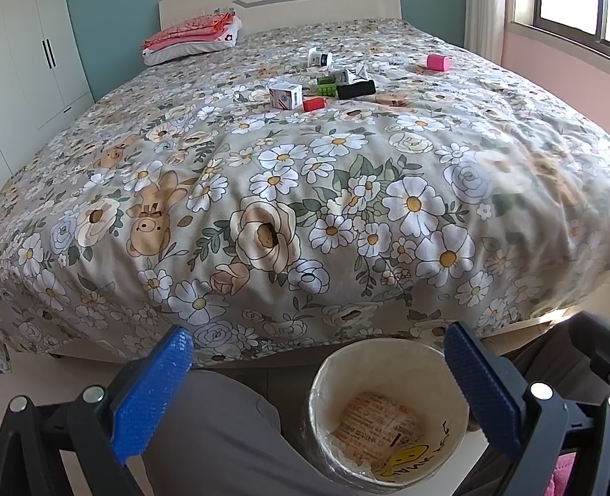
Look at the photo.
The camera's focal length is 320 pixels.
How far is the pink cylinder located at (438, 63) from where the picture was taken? 74.3 cm
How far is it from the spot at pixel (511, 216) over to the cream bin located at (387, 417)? 53.5 cm
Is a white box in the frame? yes
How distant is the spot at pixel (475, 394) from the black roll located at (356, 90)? 67.4 cm
